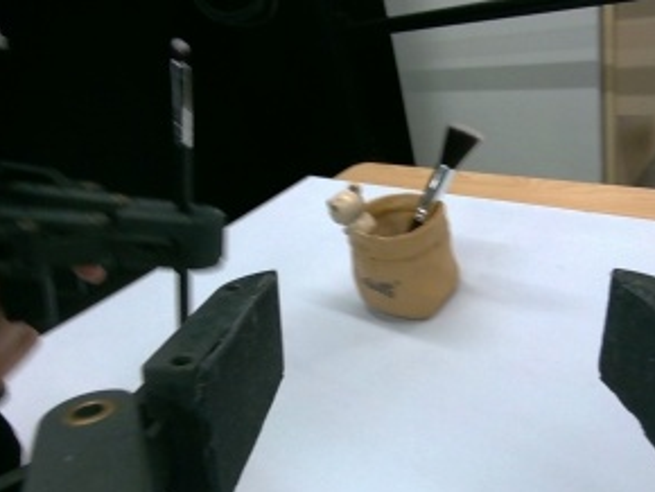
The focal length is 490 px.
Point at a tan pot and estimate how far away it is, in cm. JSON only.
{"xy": [403, 260], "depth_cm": 35.0}
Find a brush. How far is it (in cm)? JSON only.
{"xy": [464, 138], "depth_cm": 34.5}
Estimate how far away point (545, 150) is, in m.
1.586
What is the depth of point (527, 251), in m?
0.424
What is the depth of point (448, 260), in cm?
37.3
